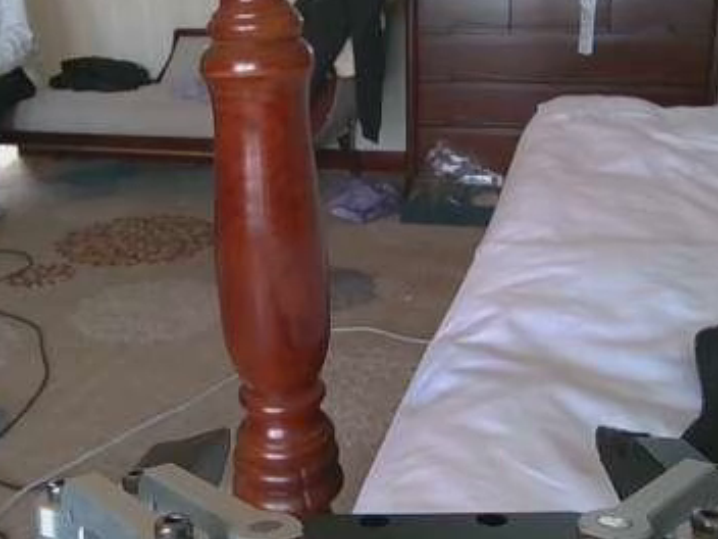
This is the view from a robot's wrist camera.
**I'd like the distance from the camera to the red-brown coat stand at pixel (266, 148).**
63.7 cm

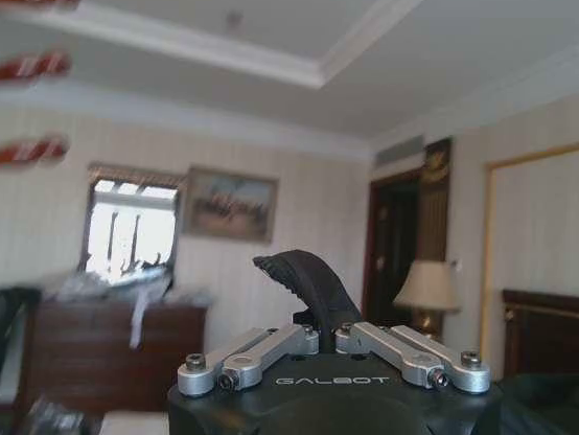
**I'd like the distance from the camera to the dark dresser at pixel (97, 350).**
280.2 cm

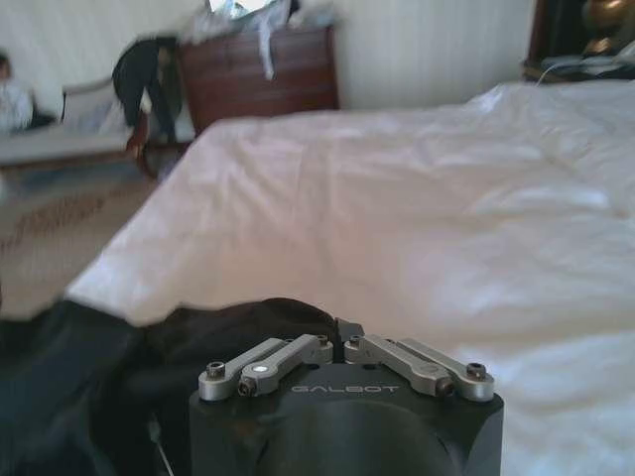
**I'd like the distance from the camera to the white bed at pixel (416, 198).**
84.8 cm

